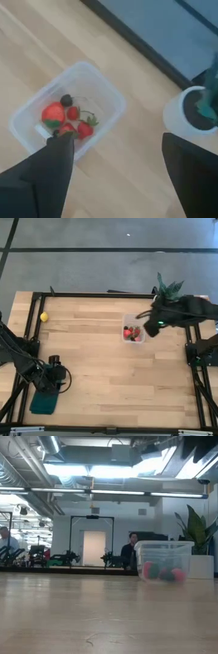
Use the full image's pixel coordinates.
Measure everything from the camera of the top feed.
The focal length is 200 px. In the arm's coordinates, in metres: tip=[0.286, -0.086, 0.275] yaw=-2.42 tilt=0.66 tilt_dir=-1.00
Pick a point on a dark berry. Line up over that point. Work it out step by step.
Dark berry: pixel (67, 99)
Spot straight below the gripper: (92, 159)
Offset right in the picture: about -0.055 m
Offset up in the picture: about 0.116 m
Picture right, in the arm's axes = (cos(yaw), sin(yaw)) = (cos(-2.42), sin(-2.42)) = (-0.751, -0.661)
Picture up, in the arm's axes = (-sin(yaw), cos(yaw)) = (0.661, -0.751)
Move = offset right * picture right + offset up * picture up = -0.055 * (-0.751, -0.661) + 0.116 * (0.661, -0.751) = (0.118, -0.051) m
New position = tip + move = (0.286, -0.086) + (0.118, -0.051) = (0.404, -0.137) m
Length of the move = sqrt(0.118^2 + (-0.051)^2) = 0.129 m
Lined up already (within 0.02 m)? 0.129 >= 0.02, so no
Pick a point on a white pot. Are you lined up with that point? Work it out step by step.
White pot: pixel (195, 112)
Spot straight below the gripper: (92, 159)
Offset right in the picture: about 0.196 m
Offset up in the picture: about 0.089 m
Picture right, in the arm's axes = (cos(yaw), sin(yaw)) = (cos(-2.42), sin(-2.42)) = (-0.751, -0.661)
Picture up, in the arm's axes = (-sin(yaw), cos(yaw)) = (0.661, -0.751)
Move = offset right * picture right + offset up * picture up = 0.196 * (-0.751, -0.661) + 0.089 * (0.661, -0.751) = (-0.088, -0.196) m
New position = tip + move = (0.286, -0.086) + (-0.088, -0.196) = (0.198, -0.282) m
Length of the move = sqrt((-0.088)^2 + (-0.196)^2) = 0.215 m
Lined up (within 0.02 m)? 0.215 >= 0.02, so no
